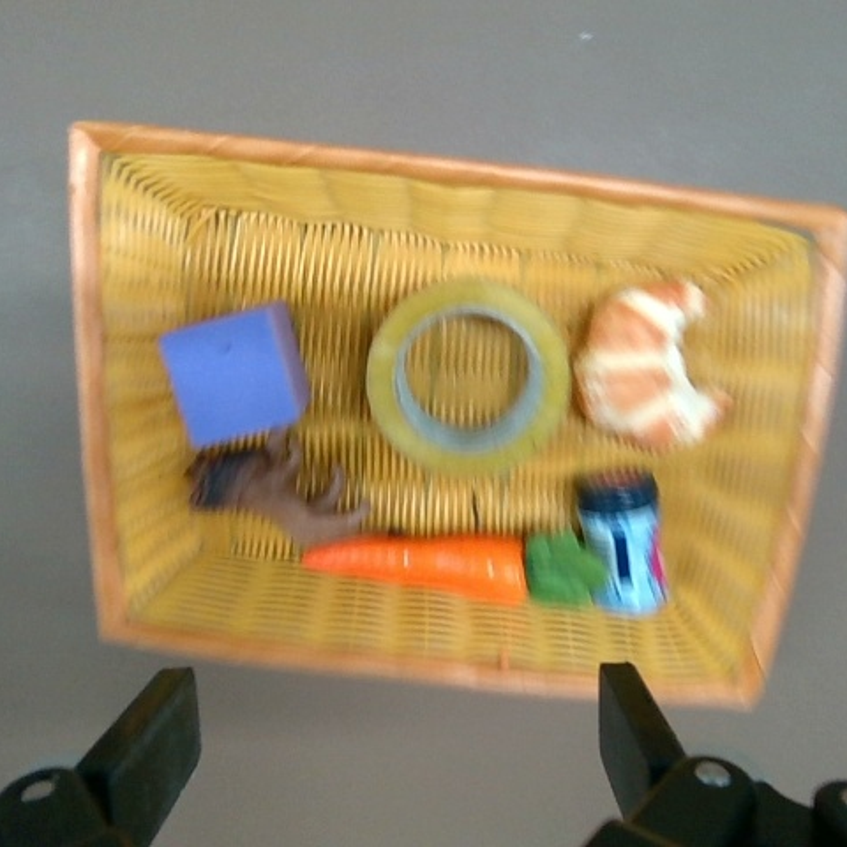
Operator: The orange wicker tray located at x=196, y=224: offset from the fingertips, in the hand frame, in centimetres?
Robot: left: 13.1, up: 14.9 and forward: 25.0
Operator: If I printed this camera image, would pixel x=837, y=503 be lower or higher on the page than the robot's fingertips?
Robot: higher
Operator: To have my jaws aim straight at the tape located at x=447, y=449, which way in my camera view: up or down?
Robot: up
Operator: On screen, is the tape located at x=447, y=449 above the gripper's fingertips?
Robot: yes
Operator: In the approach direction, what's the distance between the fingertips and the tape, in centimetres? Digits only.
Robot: 23.2
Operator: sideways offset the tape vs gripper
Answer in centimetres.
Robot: right: 1.4
